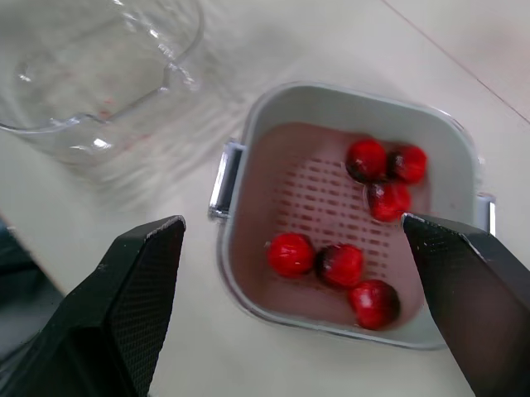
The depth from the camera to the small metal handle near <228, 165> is 0.180 m.
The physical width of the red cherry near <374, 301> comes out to 0.030 m.
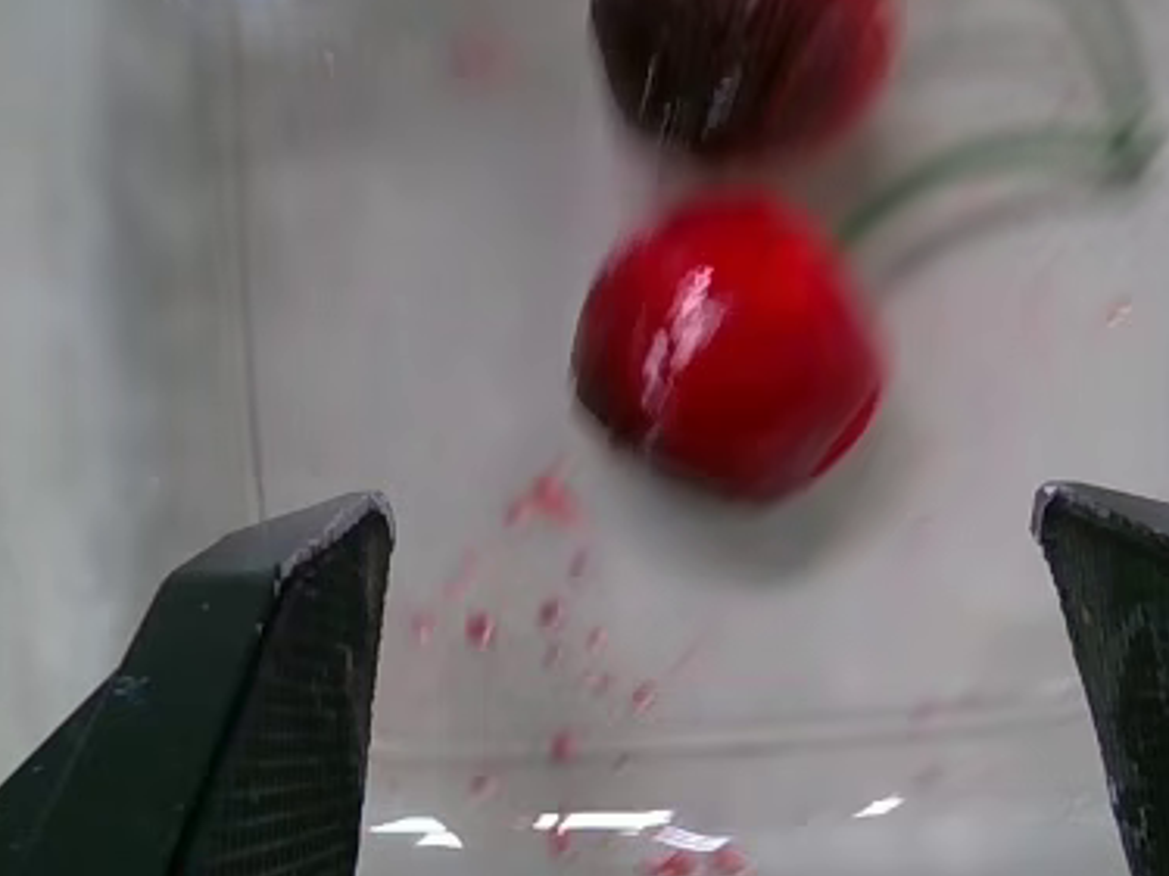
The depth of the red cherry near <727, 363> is 0.128 m.
